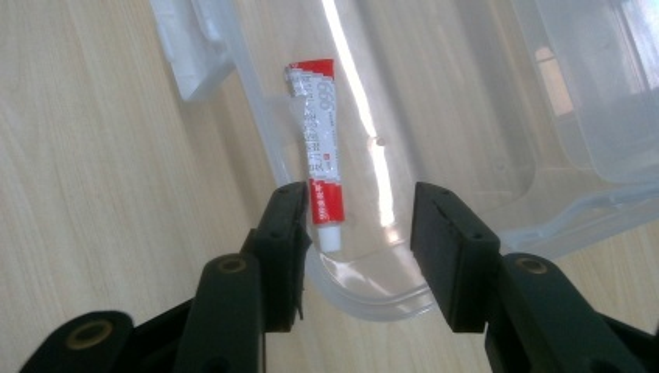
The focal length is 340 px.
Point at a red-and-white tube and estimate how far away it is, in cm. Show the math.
Position in the image: (310, 73)
Edge pixels: (308, 60), (335, 251)
Apparent size = √((335 − 308)² + (251 − 60)²) = 193 px
Real size ≈ 12.9 cm
Distance = focal length × real size / apparent size = 340 × 12.9 / 193 = 22.7 cm
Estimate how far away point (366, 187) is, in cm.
24.0
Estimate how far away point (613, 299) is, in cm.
25.6
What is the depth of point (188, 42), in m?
0.178
